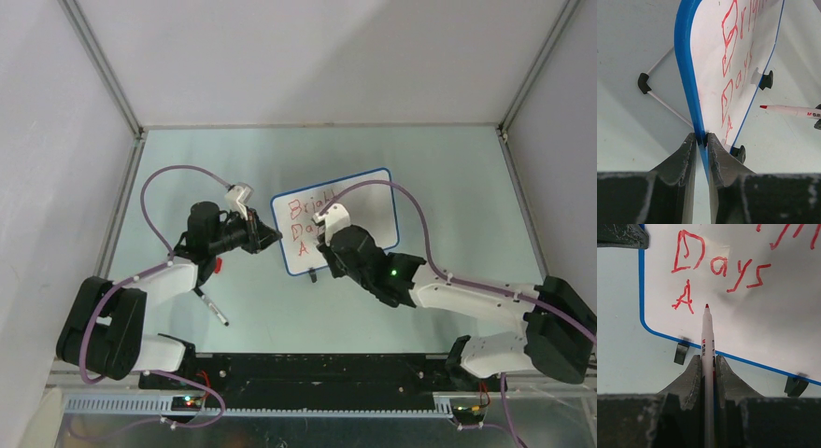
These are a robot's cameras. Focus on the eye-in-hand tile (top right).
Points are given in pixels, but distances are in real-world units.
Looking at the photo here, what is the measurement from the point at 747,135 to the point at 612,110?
0.644 feet

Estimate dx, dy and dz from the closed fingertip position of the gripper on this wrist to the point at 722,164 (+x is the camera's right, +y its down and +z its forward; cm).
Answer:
(1.1, 0.3, -6.3)

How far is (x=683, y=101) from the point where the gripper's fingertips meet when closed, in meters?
0.133

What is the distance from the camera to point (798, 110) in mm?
198

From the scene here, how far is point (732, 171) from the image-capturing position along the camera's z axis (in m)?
0.078

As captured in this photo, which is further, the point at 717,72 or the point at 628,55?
the point at 628,55

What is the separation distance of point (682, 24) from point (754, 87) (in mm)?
240

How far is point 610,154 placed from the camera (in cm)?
20.9

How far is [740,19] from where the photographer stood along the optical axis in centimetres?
15.0

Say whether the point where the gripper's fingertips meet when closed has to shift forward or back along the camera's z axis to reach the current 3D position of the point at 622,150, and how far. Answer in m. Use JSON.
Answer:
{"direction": "forward", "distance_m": 0.067}

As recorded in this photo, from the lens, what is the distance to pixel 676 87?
27.5 centimetres

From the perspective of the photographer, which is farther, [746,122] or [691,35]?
[746,122]

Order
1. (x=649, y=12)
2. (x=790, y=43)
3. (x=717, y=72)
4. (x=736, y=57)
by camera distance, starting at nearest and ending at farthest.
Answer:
1. (x=717, y=72)
2. (x=736, y=57)
3. (x=649, y=12)
4. (x=790, y=43)

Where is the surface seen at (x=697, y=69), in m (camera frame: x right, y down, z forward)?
(-0.006, -0.022, 0.106)

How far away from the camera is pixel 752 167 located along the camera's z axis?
0.996 ft

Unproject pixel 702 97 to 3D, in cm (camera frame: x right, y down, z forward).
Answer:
(-0.4, -0.9, 12.5)

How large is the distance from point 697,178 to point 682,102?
10.0 cm

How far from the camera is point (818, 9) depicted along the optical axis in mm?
622

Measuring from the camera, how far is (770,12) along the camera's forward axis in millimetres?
258

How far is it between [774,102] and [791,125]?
0.056 metres

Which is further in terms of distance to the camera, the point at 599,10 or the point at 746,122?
the point at 746,122

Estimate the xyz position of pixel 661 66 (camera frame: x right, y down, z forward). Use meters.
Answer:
(-0.065, -0.062, 0.272)

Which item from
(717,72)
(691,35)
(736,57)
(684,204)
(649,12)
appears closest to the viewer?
(684,204)

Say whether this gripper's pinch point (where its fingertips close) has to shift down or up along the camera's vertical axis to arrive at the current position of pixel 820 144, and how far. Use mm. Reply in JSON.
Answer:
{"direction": "down", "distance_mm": 48}

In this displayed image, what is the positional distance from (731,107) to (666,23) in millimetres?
182

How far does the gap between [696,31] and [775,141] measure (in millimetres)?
293

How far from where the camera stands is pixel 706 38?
0.105m
